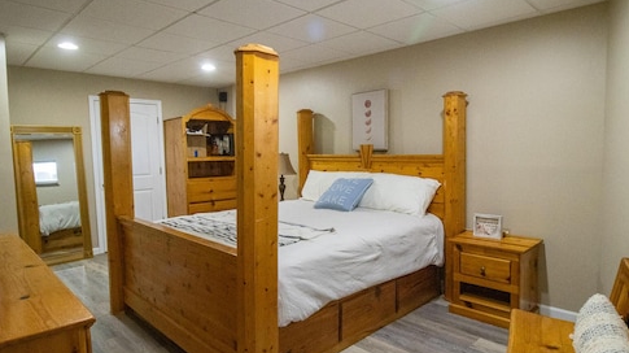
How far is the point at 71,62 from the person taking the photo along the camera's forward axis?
4.44m

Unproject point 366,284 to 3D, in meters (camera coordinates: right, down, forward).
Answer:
(0.35, 0.73, 2.56)

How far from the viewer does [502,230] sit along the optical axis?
3125 mm

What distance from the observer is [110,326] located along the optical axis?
3006 mm

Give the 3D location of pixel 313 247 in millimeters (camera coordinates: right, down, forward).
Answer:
(-3, 430, 2341)

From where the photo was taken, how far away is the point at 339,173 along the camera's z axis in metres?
4.15

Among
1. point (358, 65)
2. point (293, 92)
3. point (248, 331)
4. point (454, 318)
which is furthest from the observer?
point (293, 92)

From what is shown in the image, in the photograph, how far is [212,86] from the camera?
6100 mm

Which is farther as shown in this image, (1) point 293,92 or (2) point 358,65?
(1) point 293,92

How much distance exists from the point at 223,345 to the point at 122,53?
3237 millimetres

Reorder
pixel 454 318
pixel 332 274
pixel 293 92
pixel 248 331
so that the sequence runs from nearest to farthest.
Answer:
pixel 248 331 < pixel 332 274 < pixel 454 318 < pixel 293 92

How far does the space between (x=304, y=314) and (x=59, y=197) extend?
4.34 m

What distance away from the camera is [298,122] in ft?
15.0

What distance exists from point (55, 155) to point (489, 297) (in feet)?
16.9

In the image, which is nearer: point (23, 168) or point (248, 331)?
point (248, 331)

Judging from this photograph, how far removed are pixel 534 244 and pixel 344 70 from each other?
103 inches

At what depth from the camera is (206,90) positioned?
20.3 ft

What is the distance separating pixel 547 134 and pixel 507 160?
35 cm

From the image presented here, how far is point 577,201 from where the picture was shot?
9.06 ft

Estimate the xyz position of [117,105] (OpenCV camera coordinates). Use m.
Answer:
(-1.54, -0.55, 3.13)

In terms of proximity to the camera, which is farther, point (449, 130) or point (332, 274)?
point (449, 130)

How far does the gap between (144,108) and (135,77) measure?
0.43m

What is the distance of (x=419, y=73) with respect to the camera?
367cm
